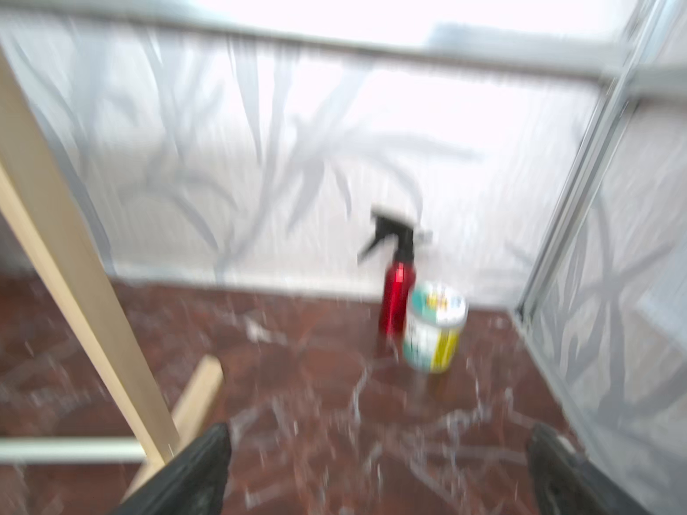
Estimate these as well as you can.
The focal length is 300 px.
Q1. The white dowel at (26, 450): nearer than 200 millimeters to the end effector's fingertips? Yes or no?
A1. no

